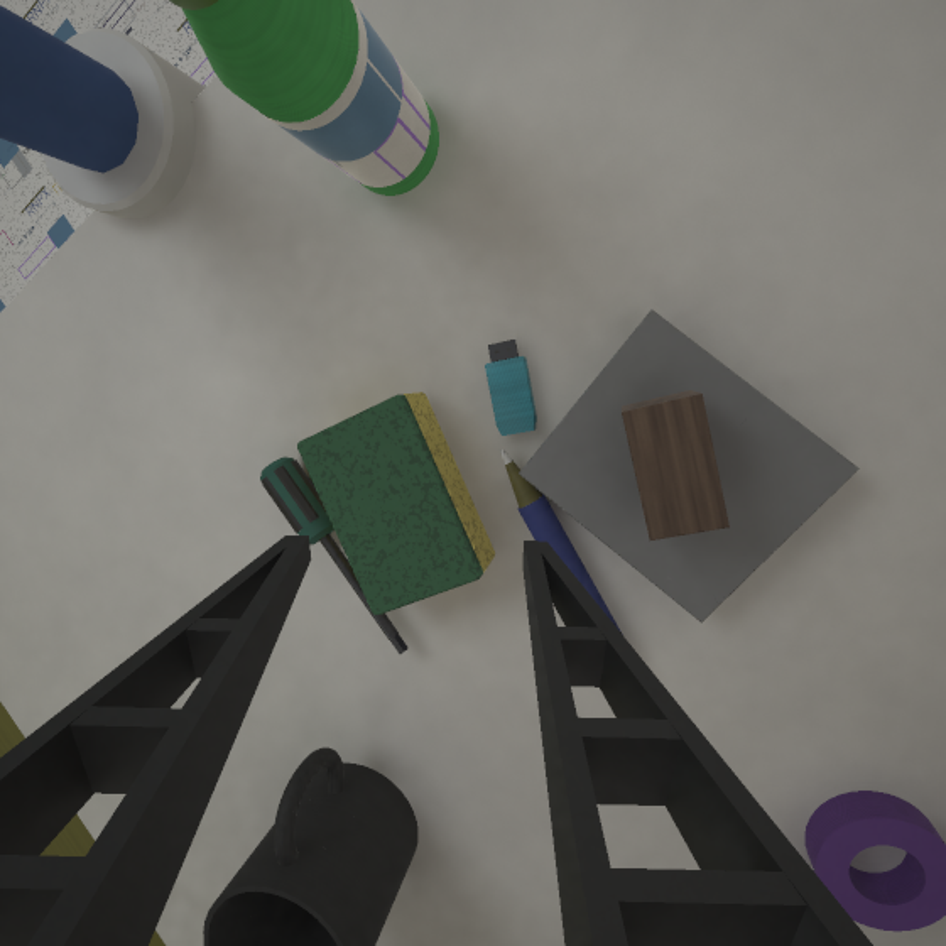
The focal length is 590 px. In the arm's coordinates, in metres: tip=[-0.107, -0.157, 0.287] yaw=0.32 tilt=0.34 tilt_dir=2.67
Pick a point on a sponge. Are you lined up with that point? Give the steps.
Sponge: at (397, 502)
Spot straight below the gripper: (544, 437)
Offset right in the image: about -0.066 m
Offset up in the image: about -0.032 m
Image right, in the arm's axes = (cos(yaw), sin(yaw)) = (cos(0.32), sin(0.32)) = (0.949, 0.315)
Image up, in the arm's axes = (-sin(yaw), cos(yaw)) = (-0.315, 0.949)
Move = offset right * image right + offset up * image up = -0.066 * (0.949, 0.315) + (-0.032) * (-0.315, 0.949) = (-0.053, -0.051) m
New position = tip + move = (-0.107, -0.157) + (-0.053, -0.051) = (-0.160, -0.208) m
Distance to move = sqrt((-0.053)^2 + (-0.051)^2) = 0.074 m
Lined up (within 0.02 m)? 0.074 >= 0.02, so no
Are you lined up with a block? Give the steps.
Block: at (674, 465)
Spot straight below the gripper: (544, 437)
Offset right in the image: about 0.059 m
Offset up in the image: about -0.001 m
Image right, in the arm's axes = (cos(yaw), sin(yaw)) = (cos(0.32), sin(0.32)) = (0.949, 0.315)
Image up, in the arm's axes = (-sin(yaw), cos(yaw)) = (-0.315, 0.949)
Move = offset right * image right + offset up * image up = 0.059 * (0.949, 0.315) + (-0.001) * (-0.315, 0.949) = (0.056, 0.018) m
New position = tip + move = (-0.107, -0.157) + (0.056, 0.018) = (-0.051, -0.139) m
Distance to move = sqrt(0.056^2 + 0.018^2) = 0.059 m
Lined up (within 0.02 m)? 0.059 >= 0.02, so no
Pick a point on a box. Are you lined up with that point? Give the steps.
Box: at (749, 455)
Spot straight below the gripper: (544, 437)
Offset right in the image: about 0.094 m
Offset up in the image: about 0.000 m
Image right, in the arm's axes = (cos(yaw), sin(yaw)) = (cos(0.32), sin(0.32)) = (0.949, 0.315)
Image up, in the arm's axes = (-sin(yaw), cos(yaw)) = (-0.315, 0.949)
Move = offset right * image right + offset up * image up = 0.094 * (0.949, 0.315) + 0.000 * (-0.315, 0.949) = (0.089, 0.030) m
New position = tip + move = (-0.107, -0.157) + (0.089, 0.030) = (-0.018, -0.127) m
Distance to move = sqrt(0.089^2 + 0.030^2) = 0.094 m
Lined up (within 0.02 m)? 0.094 >= 0.02, so no
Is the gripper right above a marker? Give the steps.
Marker: at (549, 529)
Spot straight below the gripper: (544, 437)
Offset right in the image: about 0.007 m
Offset up in the image: about -0.045 m
Image right, in the arm's axes = (cos(yaw), sin(yaw)) = (cos(0.32), sin(0.32)) = (0.949, 0.315)
Image up, in the arm's axes = (-sin(yaw), cos(yaw)) = (-0.315, 0.949)
Move = offset right * image right + offset up * image up = 0.007 * (0.949, 0.315) + (-0.045) * (-0.315, 0.949) = (0.021, -0.040) m
New position = tip + move = (-0.107, -0.157) + (0.021, -0.040) = (-0.086, -0.197) m
Distance to move = sqrt(0.021^2 + (-0.040)^2) = 0.045 m
Lined up (within 0.02 m)? 0.045 >= 0.02, so no
